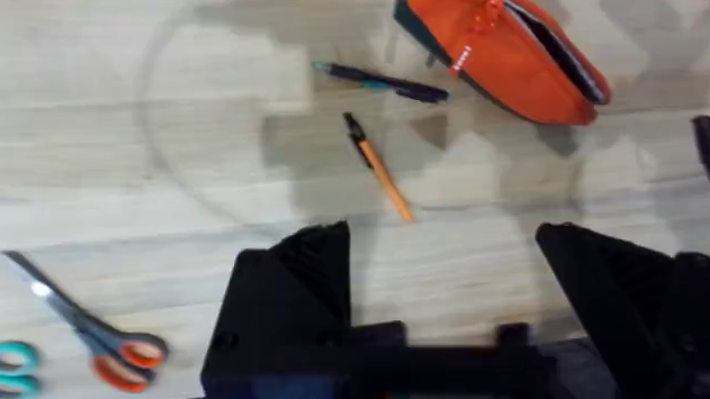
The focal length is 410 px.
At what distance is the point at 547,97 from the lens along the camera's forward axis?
1.248 ft

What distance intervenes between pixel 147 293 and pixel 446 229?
13.78 inches

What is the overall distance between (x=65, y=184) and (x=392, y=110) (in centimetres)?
33.9

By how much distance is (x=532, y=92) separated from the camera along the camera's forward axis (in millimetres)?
382

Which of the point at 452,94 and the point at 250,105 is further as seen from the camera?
the point at 452,94

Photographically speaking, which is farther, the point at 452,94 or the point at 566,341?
the point at 566,341

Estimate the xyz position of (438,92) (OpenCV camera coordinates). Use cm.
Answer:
(8.7, -11.2, 43.1)

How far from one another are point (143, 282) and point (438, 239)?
1.116ft

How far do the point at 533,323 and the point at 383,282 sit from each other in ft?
0.745

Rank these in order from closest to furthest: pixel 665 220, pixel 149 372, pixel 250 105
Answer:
pixel 250 105
pixel 149 372
pixel 665 220

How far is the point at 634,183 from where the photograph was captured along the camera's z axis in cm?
51.7

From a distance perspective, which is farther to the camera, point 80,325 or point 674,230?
point 674,230

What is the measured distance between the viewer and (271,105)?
1.365ft

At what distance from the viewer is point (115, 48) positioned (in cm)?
37.7

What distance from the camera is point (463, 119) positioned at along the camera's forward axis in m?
0.454

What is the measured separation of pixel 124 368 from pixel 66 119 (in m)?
0.287

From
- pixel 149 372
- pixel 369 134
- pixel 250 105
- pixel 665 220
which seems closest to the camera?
pixel 250 105

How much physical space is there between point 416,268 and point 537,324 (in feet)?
0.661

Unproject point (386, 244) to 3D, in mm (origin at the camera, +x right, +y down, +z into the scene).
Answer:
(37, 53, 486)

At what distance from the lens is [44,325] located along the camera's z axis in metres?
0.448

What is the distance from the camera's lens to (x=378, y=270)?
49.4cm

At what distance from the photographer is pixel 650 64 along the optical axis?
1.546 feet

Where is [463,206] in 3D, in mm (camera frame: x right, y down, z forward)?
(128, 8, 487)
